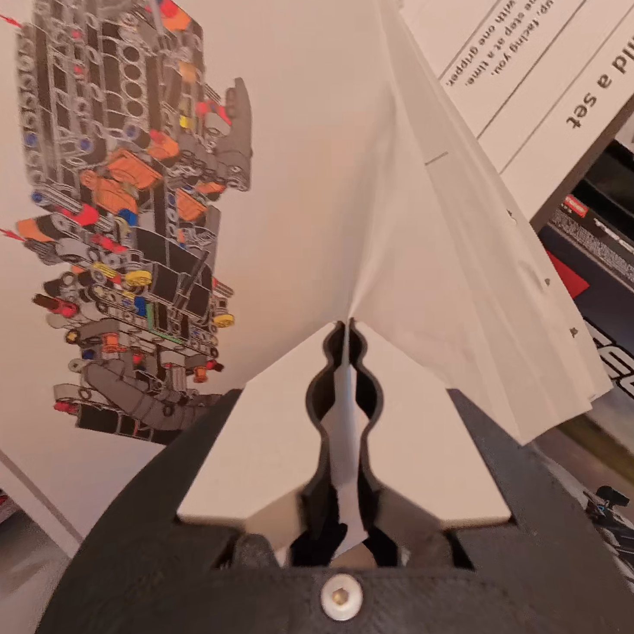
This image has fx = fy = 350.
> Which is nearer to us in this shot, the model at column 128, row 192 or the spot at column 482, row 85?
The closer one is the model at column 128, row 192.
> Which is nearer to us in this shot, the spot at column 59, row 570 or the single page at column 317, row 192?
The closer one is the single page at column 317, row 192.
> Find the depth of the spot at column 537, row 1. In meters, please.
It's roughly 0.160 meters from the lens.
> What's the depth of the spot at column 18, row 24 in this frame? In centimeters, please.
The camera is 12.7 centimeters from the spot at column 18, row 24.
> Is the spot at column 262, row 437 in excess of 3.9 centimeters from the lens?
Yes
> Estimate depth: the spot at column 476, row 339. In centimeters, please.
Looks like 15.1 centimeters.
